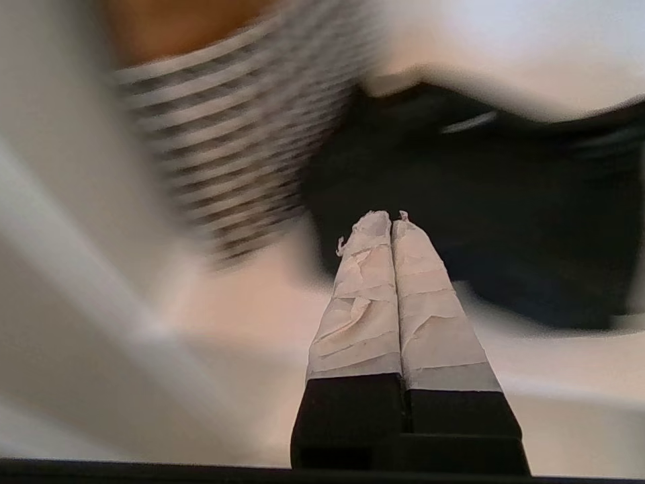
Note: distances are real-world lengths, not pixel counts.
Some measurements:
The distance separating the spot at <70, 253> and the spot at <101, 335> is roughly 0.075 metres.
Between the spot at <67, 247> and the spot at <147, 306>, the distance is 0.094 metres.
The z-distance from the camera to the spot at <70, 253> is 0.305 metres.
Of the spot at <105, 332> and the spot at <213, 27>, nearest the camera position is the spot at <213, 27>.
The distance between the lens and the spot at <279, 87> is 0.335 metres.
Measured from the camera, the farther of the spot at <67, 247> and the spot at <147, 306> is the spot at <147, 306>.
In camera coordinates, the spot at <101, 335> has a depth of 0.344 metres.
